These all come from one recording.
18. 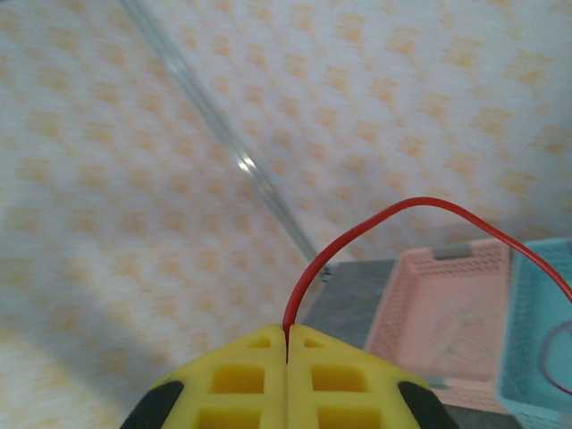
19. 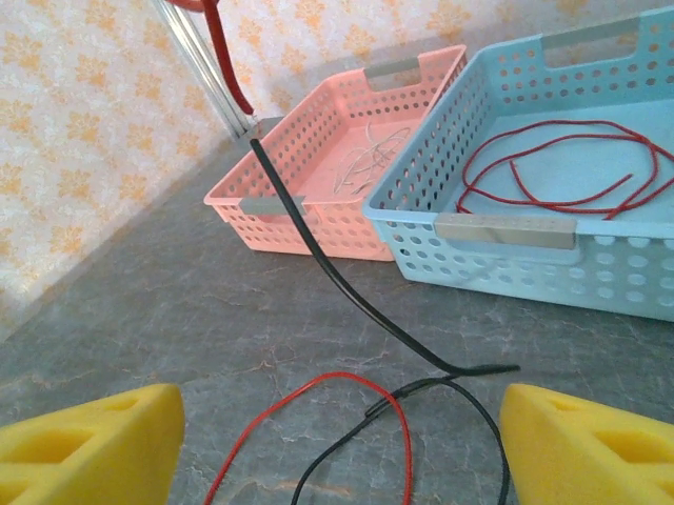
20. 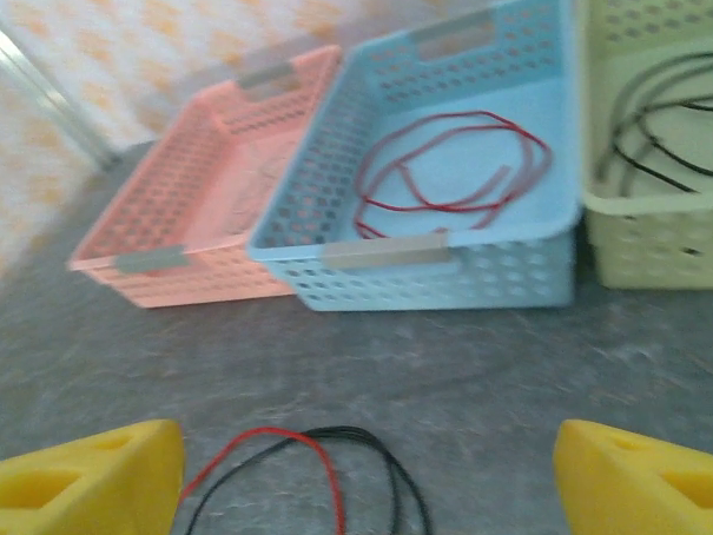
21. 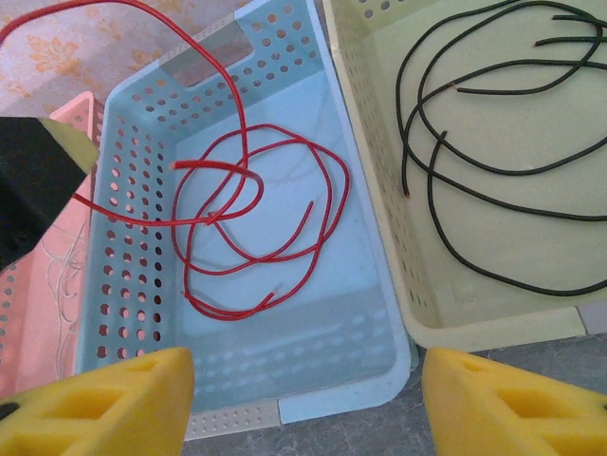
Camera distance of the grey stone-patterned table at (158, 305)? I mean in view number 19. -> The grey stone-patterned table at (158, 305) appears at a camera distance of 47.4 centimeters.
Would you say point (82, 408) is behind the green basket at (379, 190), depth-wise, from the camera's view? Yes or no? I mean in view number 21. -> no
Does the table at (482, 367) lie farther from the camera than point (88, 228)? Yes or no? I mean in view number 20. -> no
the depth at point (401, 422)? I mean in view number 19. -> The distance between the lens and point (401, 422) is 25.6 centimeters.
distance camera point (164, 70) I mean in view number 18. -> Point (164, 70) appears at a camera distance of 84.2 centimeters.
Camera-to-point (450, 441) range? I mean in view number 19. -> In camera coordinates, point (450, 441) has a depth of 24.1 centimeters.
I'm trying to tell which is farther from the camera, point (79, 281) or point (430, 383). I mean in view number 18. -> Depth comparison of point (79, 281) and point (430, 383): the farther is point (79, 281).
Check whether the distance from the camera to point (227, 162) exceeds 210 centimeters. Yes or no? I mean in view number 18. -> no
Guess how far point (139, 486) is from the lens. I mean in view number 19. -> The camera is separated from point (139, 486) by 7.5 centimeters.
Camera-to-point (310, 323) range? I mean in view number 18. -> As far as I can tell, point (310, 323) is 89.3 centimeters from the camera.
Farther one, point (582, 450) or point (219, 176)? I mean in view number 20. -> From the camera's viewpoint, the farther of point (582, 450) and point (219, 176) is point (219, 176).
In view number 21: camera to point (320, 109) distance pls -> The estimated depth of point (320, 109) from the camera is 32.9 centimeters.
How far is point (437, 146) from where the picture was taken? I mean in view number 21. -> Point (437, 146) appears at a camera distance of 26.7 centimeters.
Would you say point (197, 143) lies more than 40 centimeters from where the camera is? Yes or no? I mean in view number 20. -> yes
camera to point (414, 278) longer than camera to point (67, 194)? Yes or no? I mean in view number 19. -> no
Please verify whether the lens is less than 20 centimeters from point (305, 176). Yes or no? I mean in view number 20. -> no
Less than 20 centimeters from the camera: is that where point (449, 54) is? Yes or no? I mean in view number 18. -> no
